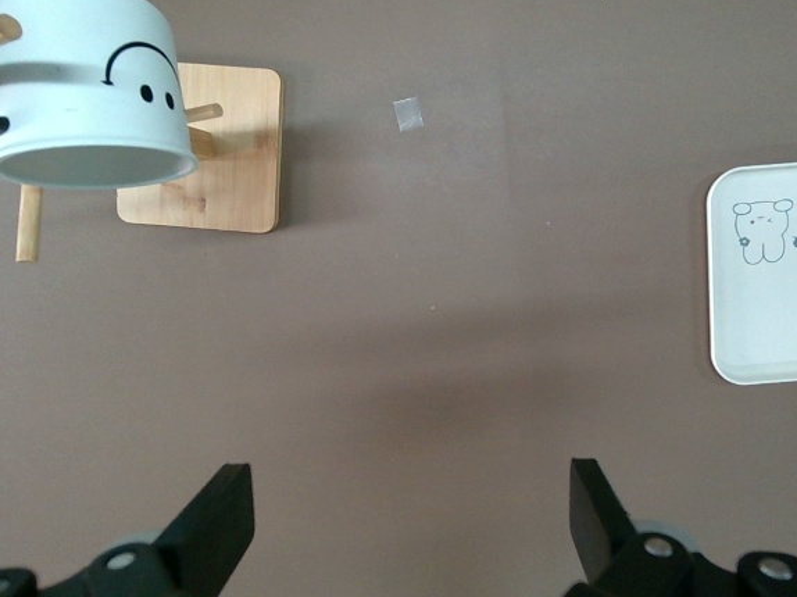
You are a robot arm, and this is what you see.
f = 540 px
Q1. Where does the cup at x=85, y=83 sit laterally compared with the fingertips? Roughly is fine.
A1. Left: 6 in.

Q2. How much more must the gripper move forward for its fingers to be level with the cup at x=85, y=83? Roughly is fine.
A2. 4 in.

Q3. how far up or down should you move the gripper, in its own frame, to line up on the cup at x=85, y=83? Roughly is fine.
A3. Up: 6 in.

